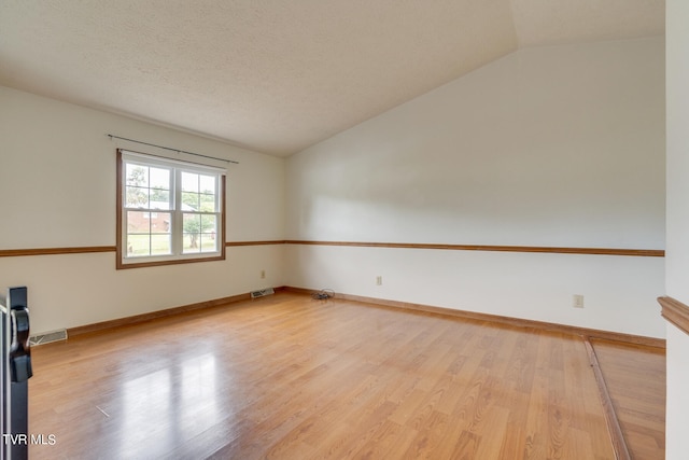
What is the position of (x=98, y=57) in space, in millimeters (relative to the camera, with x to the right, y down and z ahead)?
(-1948, -1364, 2447)

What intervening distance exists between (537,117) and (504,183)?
756mm

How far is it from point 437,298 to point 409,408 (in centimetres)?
224

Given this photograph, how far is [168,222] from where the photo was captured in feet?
12.7

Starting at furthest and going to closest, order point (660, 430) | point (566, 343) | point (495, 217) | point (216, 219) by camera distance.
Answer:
point (216, 219) > point (495, 217) > point (566, 343) > point (660, 430)

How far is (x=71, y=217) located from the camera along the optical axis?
3.06m

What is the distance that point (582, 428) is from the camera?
1679 millimetres

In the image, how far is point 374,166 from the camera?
4457 mm

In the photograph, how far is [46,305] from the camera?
291 centimetres

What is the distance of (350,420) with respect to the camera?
5.71 feet

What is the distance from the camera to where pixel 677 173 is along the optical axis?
987mm

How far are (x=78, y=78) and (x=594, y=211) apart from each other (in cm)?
494

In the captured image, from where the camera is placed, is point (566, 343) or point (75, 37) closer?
point (75, 37)

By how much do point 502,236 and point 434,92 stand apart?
1993mm

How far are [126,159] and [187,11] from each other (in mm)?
1983

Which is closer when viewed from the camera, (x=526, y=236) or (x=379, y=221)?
(x=526, y=236)

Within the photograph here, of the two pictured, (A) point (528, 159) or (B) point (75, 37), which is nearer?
(B) point (75, 37)

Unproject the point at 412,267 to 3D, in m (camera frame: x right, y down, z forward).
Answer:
(0.91, 0.50, 4.13)

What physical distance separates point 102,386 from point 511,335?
11.5 feet

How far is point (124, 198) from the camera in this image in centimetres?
344

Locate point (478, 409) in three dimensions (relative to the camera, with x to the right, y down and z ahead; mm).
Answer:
(802, 1076, 1850)

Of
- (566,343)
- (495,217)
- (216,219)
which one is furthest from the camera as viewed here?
(216,219)

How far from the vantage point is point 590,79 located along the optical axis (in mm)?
3096
